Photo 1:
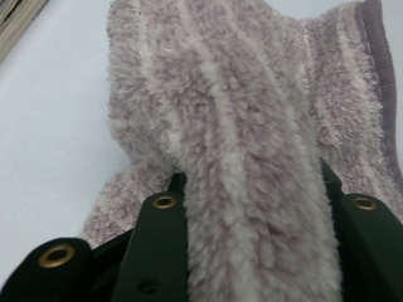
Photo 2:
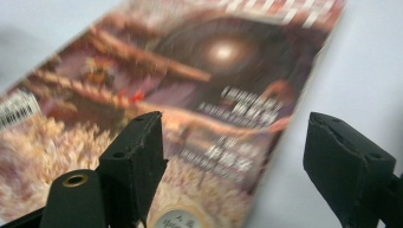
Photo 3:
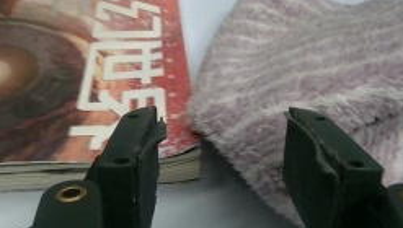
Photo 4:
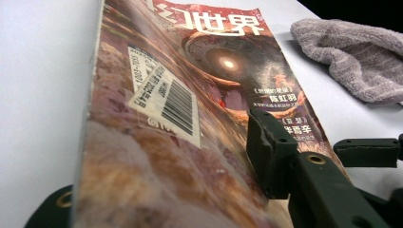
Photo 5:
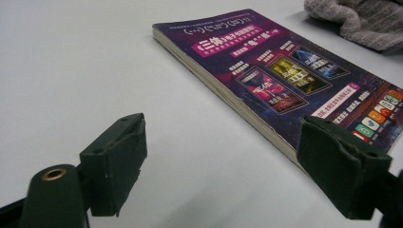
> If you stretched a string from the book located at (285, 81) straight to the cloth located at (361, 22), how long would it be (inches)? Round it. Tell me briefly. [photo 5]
Just about 8 in.
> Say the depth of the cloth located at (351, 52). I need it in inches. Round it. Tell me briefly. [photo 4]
Approximately 10 in.
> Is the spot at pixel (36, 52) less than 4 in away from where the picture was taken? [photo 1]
No
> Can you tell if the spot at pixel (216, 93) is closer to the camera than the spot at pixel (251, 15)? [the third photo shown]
Yes
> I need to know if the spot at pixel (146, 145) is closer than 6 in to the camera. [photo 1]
Yes
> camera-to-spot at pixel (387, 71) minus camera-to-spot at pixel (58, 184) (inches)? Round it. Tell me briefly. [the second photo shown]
Estimated 4 in.
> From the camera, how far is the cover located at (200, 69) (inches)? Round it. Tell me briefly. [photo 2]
Approximately 7 in.
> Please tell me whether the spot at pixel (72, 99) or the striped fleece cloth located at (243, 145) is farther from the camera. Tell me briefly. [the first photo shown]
The spot at pixel (72, 99) lies farther out.
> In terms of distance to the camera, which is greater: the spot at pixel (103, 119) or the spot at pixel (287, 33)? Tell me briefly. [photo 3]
The spot at pixel (287, 33) sits farther back.
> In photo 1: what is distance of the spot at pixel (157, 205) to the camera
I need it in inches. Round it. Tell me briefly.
Maybe 3 in.
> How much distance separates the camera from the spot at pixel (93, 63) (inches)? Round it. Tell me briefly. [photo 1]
Estimated at 6 in.
